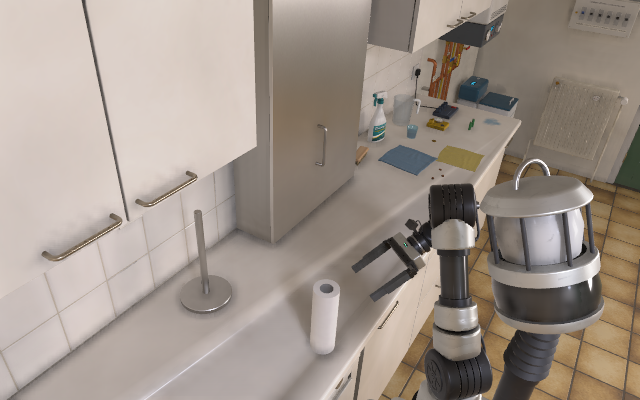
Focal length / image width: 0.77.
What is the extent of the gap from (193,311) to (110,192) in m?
0.744

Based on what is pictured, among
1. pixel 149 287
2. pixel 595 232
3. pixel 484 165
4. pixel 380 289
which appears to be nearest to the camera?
pixel 380 289

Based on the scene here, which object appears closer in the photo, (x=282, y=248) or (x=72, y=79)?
(x=72, y=79)

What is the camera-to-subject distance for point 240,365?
1405 millimetres

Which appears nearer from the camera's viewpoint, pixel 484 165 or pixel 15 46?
pixel 15 46

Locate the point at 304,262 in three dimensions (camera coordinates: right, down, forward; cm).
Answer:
(-5.6, 22.5, 178.5)

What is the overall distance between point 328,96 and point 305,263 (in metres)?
0.619

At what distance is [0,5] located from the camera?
646mm

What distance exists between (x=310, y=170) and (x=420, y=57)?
5.073 feet

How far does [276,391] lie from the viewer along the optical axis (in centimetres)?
134.1

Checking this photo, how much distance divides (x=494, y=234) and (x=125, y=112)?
2.120ft

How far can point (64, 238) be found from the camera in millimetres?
852

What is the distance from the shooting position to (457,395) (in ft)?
3.398

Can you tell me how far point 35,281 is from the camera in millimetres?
1235

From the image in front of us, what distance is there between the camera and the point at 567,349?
105.49 inches

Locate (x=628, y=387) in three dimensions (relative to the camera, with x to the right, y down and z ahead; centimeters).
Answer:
(155.1, 94.2, 249.5)

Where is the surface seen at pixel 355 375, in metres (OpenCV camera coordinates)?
(0.126, 0.622, 1.760)

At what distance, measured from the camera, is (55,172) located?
795 mm

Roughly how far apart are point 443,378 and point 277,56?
0.993 meters

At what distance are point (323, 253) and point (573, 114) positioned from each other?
310.3cm

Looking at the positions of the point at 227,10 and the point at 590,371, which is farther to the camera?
the point at 590,371

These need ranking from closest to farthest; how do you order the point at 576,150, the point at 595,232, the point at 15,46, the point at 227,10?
the point at 15,46 → the point at 227,10 → the point at 595,232 → the point at 576,150

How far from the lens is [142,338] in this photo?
146.7 centimetres
